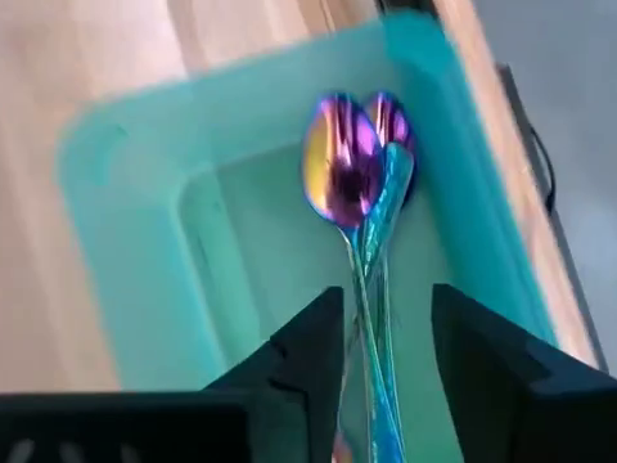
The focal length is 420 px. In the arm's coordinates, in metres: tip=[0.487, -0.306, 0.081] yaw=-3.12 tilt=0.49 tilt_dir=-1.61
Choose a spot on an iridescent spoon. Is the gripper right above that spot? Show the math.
Iridescent spoon: at (343, 156)
Where the gripper would land: (367, 296)
Gap right in the picture: about -0.012 m
Gap up in the picture: about 0.056 m
Picture right, in the arm's axes = (cos(yaw), sin(yaw)) = (cos(-3.12), sin(-3.12)) = (-1.000, -0.022)
Picture up, in the arm's axes = (-sin(yaw), cos(yaw)) = (0.022, -1.000)
Move = gap right * picture right + gap up * picture up = -0.012 * (-1.000, -0.022) + 0.056 * (0.022, -1.000) = (0.013, -0.056) m
Goal = tip + move = (0.487, -0.306) + (0.013, -0.056) = (0.500, -0.362) m
Distance to move = sqrt(0.013^2 + (-0.056)^2) = 0.057 m
Lined up (within 0.02 m)? 0.057 >= 0.02, so no
